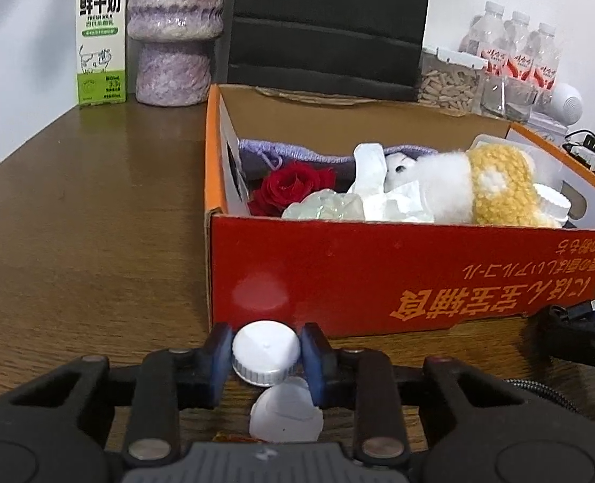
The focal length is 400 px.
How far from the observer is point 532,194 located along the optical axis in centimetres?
22.6

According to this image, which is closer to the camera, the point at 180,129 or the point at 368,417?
the point at 368,417

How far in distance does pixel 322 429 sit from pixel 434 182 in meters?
0.165

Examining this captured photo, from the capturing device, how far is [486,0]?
0.532 meters

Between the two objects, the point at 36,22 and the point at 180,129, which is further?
the point at 36,22

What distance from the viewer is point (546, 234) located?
176mm

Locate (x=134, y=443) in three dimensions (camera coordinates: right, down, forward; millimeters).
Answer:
(-28, 35, 59)

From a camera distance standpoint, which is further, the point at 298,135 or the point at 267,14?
the point at 267,14

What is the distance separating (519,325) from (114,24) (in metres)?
0.566

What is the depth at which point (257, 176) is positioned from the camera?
0.271 meters

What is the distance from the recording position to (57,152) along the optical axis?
347mm

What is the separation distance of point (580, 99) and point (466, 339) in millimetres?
649

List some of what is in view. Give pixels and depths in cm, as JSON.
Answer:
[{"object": "small white bottle", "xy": [266, 353], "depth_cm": 13.9}, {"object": "wooden table", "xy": [57, 239], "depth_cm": 23.4}, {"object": "red rose", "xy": [292, 184], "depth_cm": 24.2}, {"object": "red cardboard box", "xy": [404, 283], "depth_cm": 17.6}]

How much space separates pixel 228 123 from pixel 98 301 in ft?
0.619

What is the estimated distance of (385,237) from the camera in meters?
0.158

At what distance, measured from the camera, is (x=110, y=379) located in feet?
0.289

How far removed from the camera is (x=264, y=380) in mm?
137

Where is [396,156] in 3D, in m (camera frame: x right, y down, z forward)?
(0.068, -0.058, 0.263)
